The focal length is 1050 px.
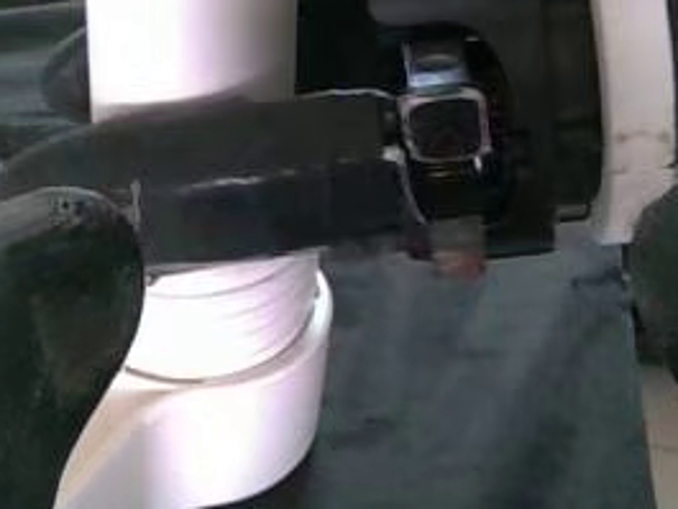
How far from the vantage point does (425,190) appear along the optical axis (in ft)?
0.471

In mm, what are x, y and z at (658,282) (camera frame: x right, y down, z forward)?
(30, 3, 96)

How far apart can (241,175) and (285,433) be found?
84 millimetres

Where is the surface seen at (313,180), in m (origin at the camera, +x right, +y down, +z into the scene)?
(-0.003, -0.010, 0.140)

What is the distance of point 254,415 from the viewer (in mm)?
200

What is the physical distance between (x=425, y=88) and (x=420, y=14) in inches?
0.51

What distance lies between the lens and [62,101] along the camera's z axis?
0.627 ft

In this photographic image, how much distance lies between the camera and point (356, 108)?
14.2 centimetres

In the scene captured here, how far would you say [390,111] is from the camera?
0.465ft

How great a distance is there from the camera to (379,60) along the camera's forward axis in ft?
0.549

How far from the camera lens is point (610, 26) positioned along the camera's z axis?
0.466ft

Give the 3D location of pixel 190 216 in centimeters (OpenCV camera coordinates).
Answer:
(-2.1, -0.5, 14.3)

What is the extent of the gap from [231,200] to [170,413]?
0.211ft

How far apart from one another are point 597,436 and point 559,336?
0.033 m

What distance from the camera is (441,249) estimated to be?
15.1cm

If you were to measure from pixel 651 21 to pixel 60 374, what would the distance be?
0.098 metres

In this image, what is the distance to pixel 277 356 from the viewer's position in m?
0.197
